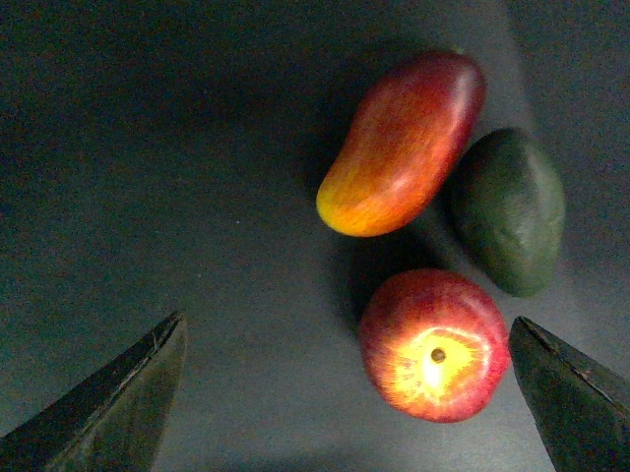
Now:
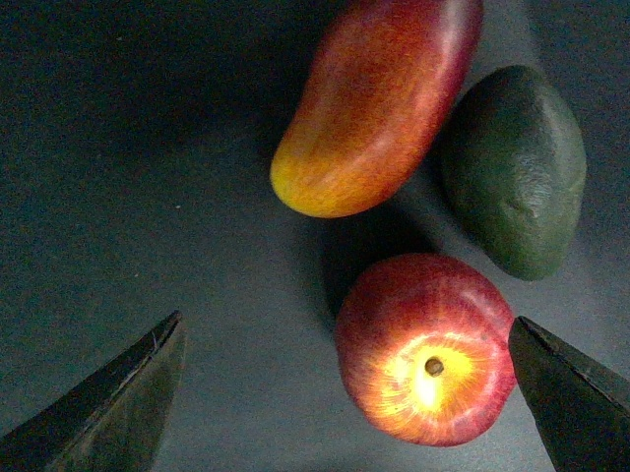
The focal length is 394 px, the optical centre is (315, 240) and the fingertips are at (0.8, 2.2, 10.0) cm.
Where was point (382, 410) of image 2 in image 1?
[395, 386]
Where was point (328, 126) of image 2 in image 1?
[364, 166]
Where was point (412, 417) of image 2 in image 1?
[419, 393]
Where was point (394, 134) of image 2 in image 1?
[414, 174]
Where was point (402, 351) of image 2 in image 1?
[413, 338]
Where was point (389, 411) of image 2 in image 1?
[401, 387]
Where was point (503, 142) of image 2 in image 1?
[497, 185]
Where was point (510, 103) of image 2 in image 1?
[503, 156]
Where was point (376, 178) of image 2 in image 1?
[398, 207]
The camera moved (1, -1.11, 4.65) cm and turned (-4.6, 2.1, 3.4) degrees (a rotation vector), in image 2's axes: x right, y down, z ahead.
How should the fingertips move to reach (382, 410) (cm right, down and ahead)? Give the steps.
In image 1: (395, 386)
Lens distortion: small
Without the rotation = (395, 386) rotated by (4.6, -2.1, -3.4) degrees = (386, 346)
Disparity in y = 346 - 410 = -64 px
Pixels from centre = 346 - 240 = 106 px
Depth = (focal length · move down - pixels from centre · move ahead) / disparity = (394 · (-1.11) - 106 · 4.65) / (-64) = (-437.34 - 492.9) / (-64) = -930.24 / (-64) = 14.5 cm
Right of the camera = (x - centre x) · depth / focal length = (382 - 315) · 14.5 / 394 = 2.5 cm
Down from the camera = (y - centre y) · depth / focal length = (410 - 240) · 14.5 / 394 = 6.3 cm
Offset = (right, down, depth) - fingertips = (2.5, 6.3, 14.5) - (0.8, 2.2, 10.0) = (1.7, 4.1, 4.5) cm
Would the fingertips close on that exact spot? no
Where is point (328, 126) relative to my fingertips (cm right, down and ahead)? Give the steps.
In image 1: (364, 166)
Lens distortion: small
Without the rotation = (364, 166) rotated by (4.6, -2.1, -3.4) degrees = (345, 131)
Disparity in x = 345 - 328 = 17 px
Pixels from centre = 345 - 315 = 30 px
Depth = (focal length · move right - pixels from centre · move ahead) / disparity = (394 · 1 - 30 · 4.65) / 17 = (394 - 139.5) / 17 = 254.5 / 17 = 15.0 cm
Right of the camera = (x - centre x) · depth / focal length = (328 - 315) · 15.0 / 394 = 0.5 cm
Down from the camera = (y - centre y) · depth / focal length = (126 - 240) · 15.0 / 394 = -4.3 cm
Offset = (right, down, depth) - fingertips = (0.5, -4.3, 15.0) - (0.8, 2.2, 10.0) = (-0.3, -6.5, 5.0) cm
Would the fingertips close on that exact spot? no
